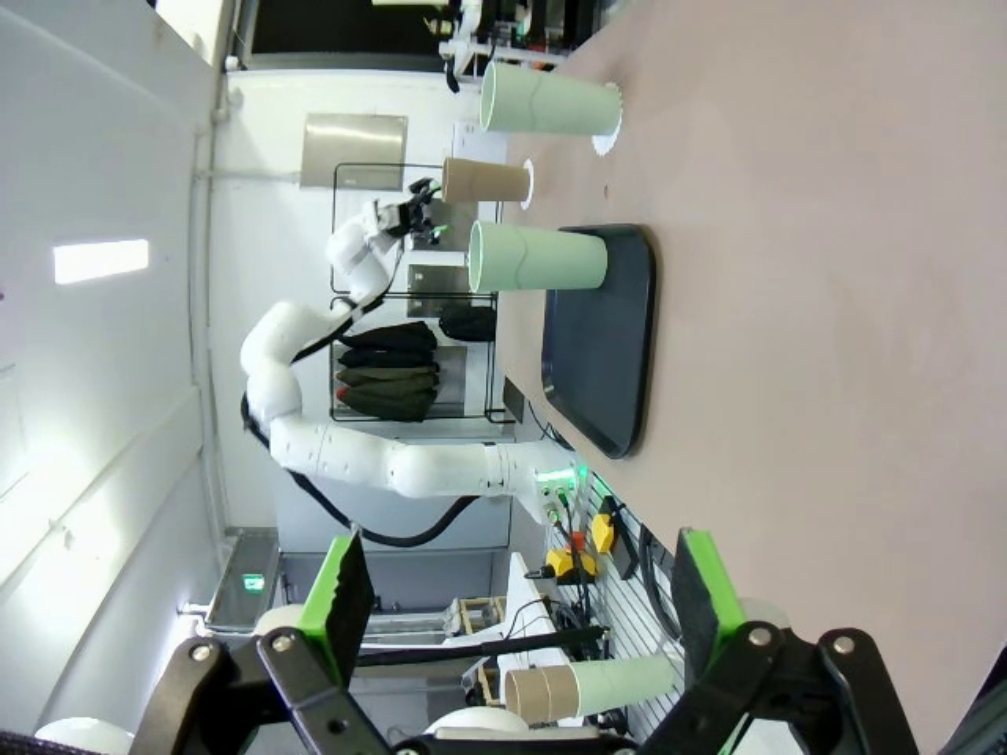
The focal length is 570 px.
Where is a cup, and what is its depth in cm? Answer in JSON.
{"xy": [512, 258], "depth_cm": 63.5}
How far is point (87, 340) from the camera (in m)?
2.191
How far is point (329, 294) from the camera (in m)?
4.234
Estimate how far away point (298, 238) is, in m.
4.073
